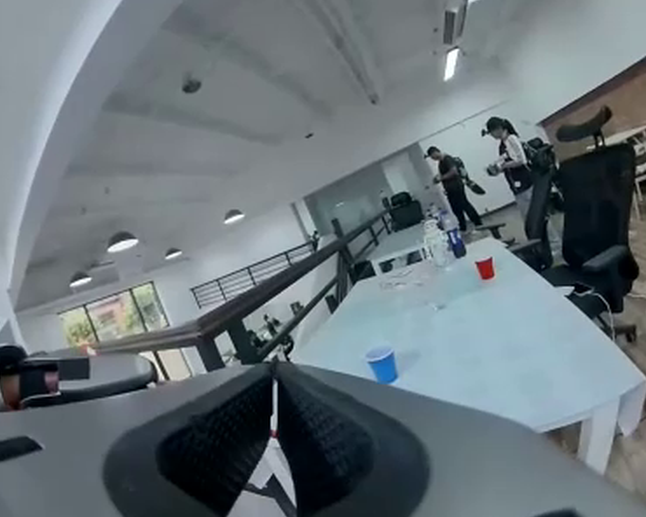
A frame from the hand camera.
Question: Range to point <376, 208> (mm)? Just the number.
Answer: 6169

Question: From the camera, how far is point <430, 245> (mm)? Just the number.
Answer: 1296

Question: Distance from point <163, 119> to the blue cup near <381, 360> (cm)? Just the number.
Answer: 431.2

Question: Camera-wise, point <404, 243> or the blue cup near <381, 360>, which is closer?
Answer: blue cup near <381, 360>

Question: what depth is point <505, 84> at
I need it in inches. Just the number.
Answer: 190.7

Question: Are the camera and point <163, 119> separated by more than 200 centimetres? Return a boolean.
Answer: true

